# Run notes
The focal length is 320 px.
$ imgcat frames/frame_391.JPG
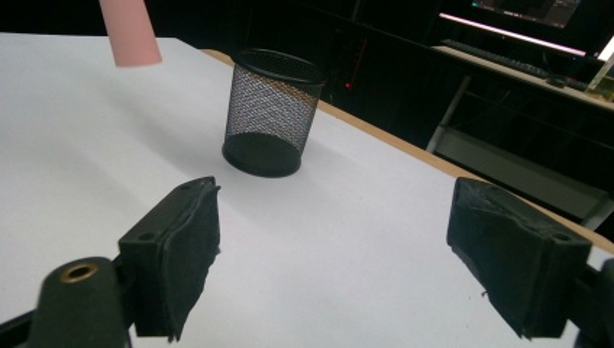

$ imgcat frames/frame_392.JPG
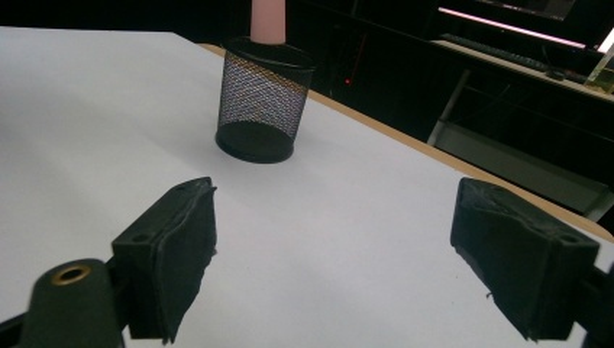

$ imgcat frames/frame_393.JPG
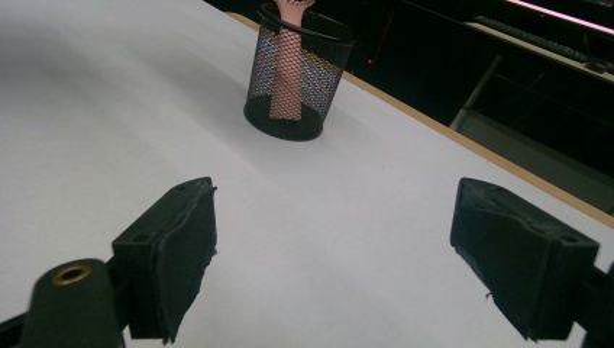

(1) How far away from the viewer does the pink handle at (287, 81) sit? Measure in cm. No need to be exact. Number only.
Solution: 27
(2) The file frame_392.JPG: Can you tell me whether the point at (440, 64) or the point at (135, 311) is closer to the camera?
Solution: point at (135, 311)
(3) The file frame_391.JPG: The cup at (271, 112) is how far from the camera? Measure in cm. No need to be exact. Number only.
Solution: 27
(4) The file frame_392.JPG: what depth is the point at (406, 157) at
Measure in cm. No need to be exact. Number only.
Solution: 41
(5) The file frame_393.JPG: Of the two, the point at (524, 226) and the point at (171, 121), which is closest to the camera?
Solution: point at (524, 226)
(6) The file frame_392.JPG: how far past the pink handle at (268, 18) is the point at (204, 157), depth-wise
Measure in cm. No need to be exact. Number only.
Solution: 6
